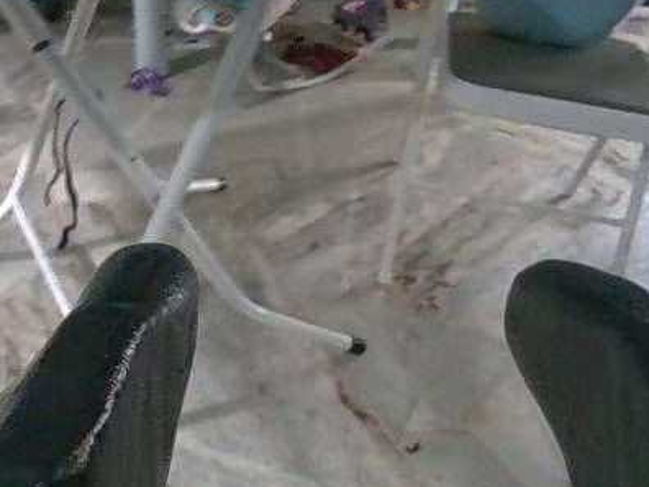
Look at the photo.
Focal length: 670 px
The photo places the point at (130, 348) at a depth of 2.7 inches.
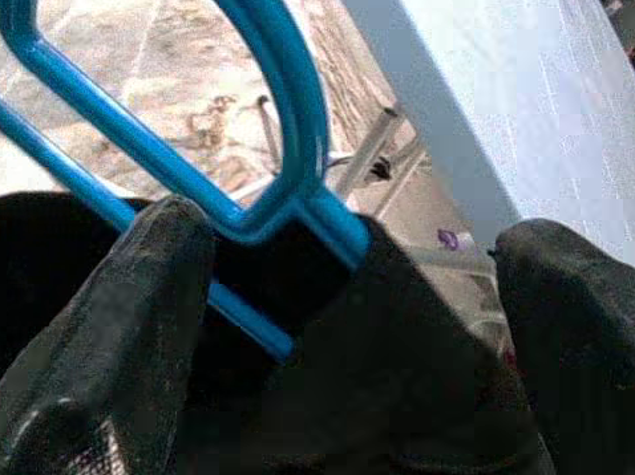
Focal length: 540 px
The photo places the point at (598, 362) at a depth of 2.7 inches.
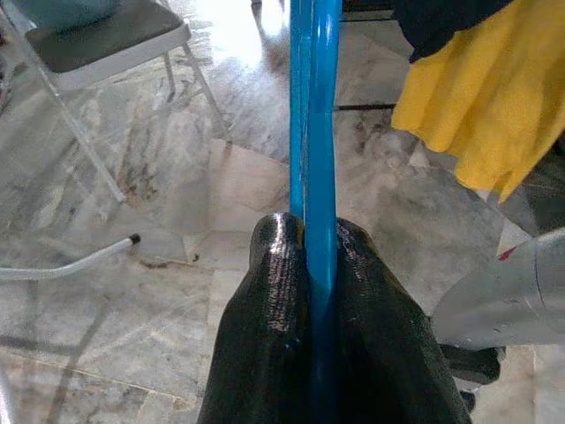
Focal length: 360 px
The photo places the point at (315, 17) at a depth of 3.0 inches.
